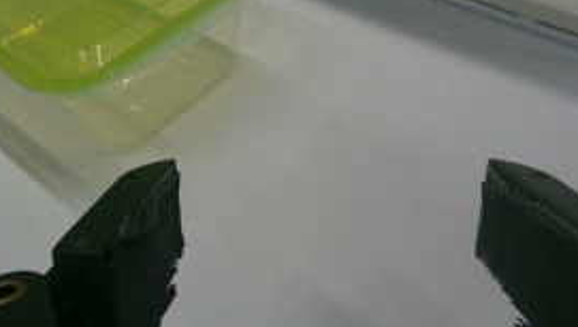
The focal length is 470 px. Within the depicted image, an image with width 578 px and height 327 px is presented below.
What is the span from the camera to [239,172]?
0.198 m

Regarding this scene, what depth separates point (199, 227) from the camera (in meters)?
0.182

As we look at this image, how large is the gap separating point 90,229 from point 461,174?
15.6 centimetres

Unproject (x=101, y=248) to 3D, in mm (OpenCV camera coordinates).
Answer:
(-27, 12, 66)

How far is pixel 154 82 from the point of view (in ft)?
0.776

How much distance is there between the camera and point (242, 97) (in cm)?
22.6

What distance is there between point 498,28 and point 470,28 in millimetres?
14

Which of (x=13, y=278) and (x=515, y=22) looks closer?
(x=13, y=278)

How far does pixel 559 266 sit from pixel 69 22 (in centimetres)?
27.4

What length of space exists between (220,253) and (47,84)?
8.6cm

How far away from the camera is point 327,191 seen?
18.9cm

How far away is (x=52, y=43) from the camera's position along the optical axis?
0.254 meters

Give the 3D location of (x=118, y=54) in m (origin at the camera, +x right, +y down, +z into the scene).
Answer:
(-0.063, -0.040, 0.170)

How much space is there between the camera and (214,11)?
0.632 ft

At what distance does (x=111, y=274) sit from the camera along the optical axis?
0.067 m

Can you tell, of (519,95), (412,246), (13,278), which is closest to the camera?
(13,278)

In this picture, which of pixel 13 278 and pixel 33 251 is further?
pixel 33 251

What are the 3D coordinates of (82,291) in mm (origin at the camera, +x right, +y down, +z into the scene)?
(-30, 19, 67)

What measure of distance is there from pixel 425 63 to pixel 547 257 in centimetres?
17.2

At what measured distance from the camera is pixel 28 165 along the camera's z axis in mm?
207

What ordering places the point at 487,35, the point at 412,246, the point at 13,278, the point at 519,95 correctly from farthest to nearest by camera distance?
the point at 487,35 > the point at 519,95 > the point at 412,246 > the point at 13,278

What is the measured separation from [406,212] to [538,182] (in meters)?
0.096
